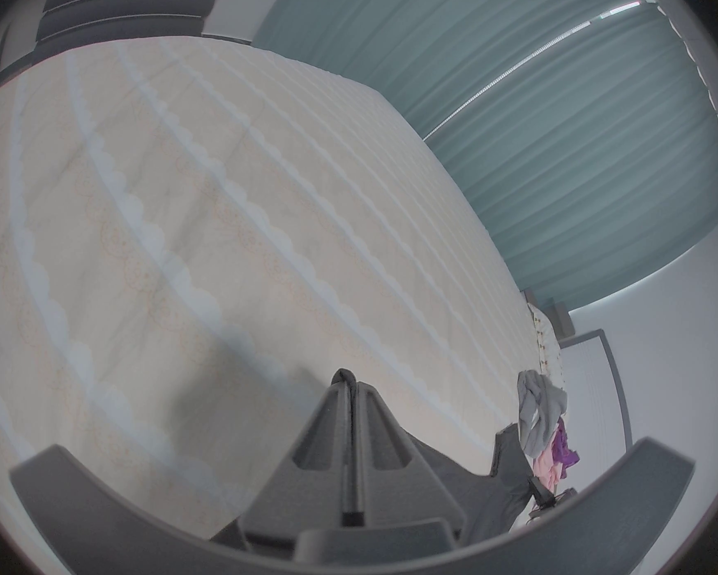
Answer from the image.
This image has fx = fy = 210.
does the surface at (271, 433) sit closer to the lens than the surface at (354, 190) does Answer: Yes.
Can you tell how far the surface at (183, 435) is from the camera? Answer: 3.1 inches.
Is the surface at (290, 389) set back farther from the camera than the surface at (529, 249)? Answer: No.
Tell which is farther away: the surface at (232, 205) or the surface at (338, 253). Answer: The surface at (338, 253).
Tell me the distance between the surface at (290, 389) and the surface at (183, 435). Answer: 2.8 inches.
Report the point-to-point distance between the surface at (529, 249) and the surface at (232, 205). Answer: 63.8 inches.
